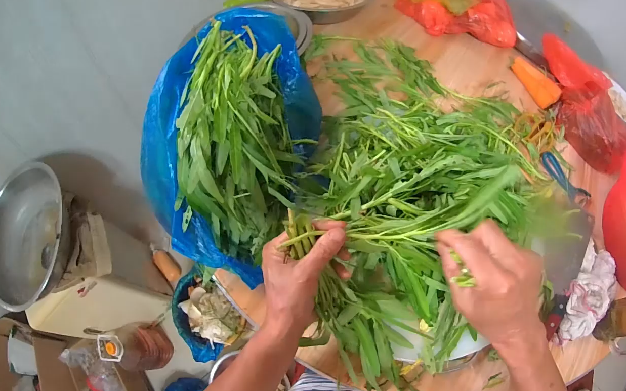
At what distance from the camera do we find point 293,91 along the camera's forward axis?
457 millimetres

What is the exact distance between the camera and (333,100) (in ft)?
2.01

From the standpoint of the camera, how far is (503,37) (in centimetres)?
62.4

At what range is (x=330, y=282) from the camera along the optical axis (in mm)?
336

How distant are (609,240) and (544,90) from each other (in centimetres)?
38.1

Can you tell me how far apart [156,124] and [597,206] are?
841 millimetres

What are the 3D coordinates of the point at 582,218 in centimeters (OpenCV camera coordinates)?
(48.7, 4.6, 41.1)

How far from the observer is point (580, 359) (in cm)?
34.5

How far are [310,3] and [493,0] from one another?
52.4 cm

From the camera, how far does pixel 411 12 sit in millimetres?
701

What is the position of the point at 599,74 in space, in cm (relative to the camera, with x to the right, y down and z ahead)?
(65.9, -29.0, 45.5)

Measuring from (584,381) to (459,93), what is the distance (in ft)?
3.12

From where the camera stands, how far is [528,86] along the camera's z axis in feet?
1.89

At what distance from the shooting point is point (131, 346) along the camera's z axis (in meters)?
0.85

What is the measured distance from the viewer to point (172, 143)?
15.83 inches

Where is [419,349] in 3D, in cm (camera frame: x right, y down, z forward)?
(13.9, 21.3, 37.1)

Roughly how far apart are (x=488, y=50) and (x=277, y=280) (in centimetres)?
76.5
